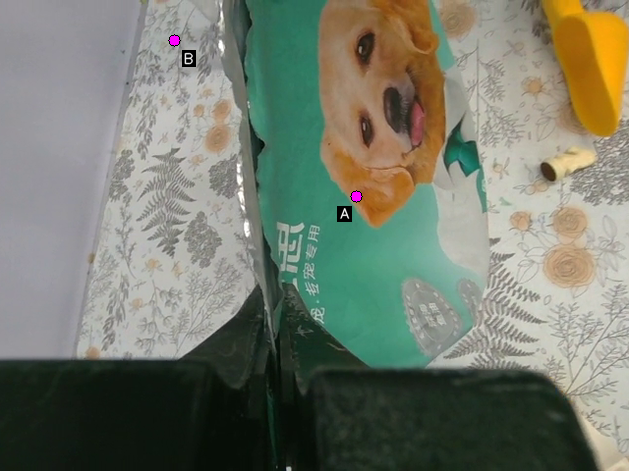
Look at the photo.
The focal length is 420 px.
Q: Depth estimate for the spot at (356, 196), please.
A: ~184 mm
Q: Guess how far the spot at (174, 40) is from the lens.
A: ~627 mm
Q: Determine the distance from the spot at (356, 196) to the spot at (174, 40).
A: ~573 mm
